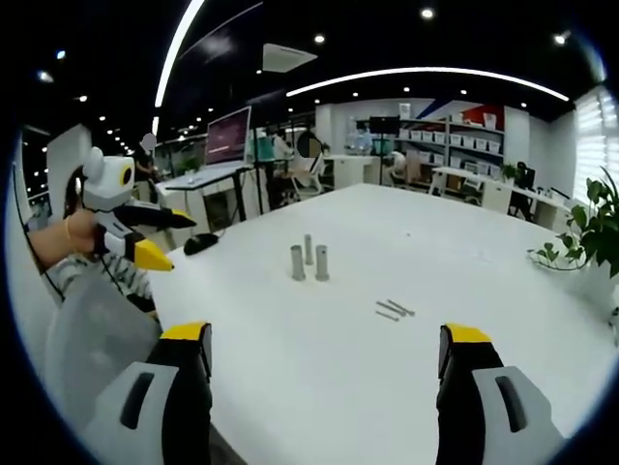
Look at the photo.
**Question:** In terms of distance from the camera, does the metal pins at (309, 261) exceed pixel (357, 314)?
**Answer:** Yes.

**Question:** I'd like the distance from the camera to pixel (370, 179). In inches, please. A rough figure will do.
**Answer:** 158 in.

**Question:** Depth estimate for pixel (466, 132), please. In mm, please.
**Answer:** I'd estimate 3597 mm.

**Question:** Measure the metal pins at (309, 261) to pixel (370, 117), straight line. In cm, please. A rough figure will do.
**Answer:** My estimate is 411 cm.

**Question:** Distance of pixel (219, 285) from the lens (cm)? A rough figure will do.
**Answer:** 36 cm.

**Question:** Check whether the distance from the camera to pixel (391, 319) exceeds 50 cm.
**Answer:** No.

